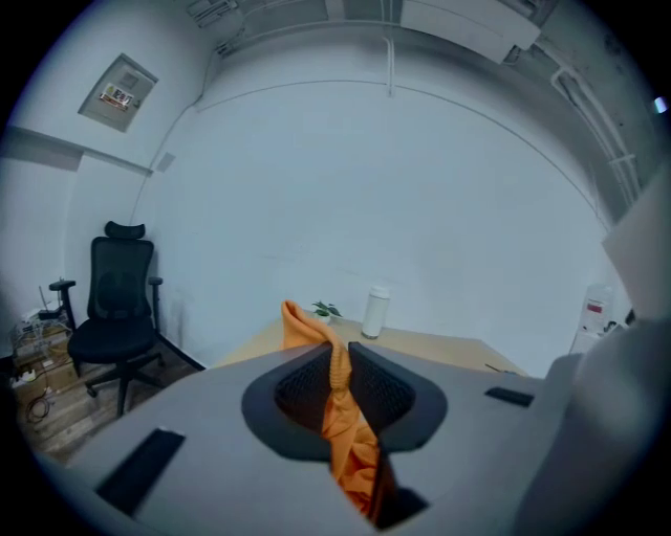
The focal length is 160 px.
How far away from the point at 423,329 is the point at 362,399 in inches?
28.84

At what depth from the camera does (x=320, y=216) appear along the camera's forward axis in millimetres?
694

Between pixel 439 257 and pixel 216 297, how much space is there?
1.195 meters

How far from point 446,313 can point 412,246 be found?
0.365 meters

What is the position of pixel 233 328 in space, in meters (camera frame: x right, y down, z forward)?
(-0.600, 0.352, 0.774)

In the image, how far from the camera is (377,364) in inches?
2.96

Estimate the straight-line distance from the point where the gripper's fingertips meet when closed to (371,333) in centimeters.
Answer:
49.9

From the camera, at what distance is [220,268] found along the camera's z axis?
0.766 metres

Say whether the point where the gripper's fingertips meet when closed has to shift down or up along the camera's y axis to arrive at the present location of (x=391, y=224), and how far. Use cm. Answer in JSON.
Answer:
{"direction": "up", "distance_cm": 23.9}

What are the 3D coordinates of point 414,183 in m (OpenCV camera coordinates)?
(0.351, -0.384, 0.639)

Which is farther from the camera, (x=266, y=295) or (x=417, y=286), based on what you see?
(x=266, y=295)

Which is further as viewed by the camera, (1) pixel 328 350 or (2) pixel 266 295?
(2) pixel 266 295

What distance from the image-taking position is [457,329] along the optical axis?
65.1cm

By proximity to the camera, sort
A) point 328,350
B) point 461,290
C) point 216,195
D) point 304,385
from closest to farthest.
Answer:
point 304,385 → point 328,350 → point 461,290 → point 216,195

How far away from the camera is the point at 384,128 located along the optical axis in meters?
0.635

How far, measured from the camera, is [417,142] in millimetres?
622

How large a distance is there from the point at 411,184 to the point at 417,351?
27.64 inches

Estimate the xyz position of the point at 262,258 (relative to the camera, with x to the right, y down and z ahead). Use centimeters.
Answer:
(-37.2, -4.3, 73.3)

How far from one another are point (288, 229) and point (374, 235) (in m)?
0.394

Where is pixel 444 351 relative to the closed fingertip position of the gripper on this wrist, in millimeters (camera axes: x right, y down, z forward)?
(406, 279, 400)

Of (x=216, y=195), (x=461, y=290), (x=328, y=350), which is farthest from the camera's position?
(x=216, y=195)

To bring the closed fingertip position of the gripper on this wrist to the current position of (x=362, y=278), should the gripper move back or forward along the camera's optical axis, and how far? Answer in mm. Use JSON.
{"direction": "forward", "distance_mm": 578}

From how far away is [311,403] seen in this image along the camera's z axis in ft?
0.238

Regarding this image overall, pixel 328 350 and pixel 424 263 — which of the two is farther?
pixel 424 263

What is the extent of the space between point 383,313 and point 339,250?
0.322 m

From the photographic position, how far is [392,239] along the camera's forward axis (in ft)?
2.183

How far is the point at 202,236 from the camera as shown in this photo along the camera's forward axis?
773 mm
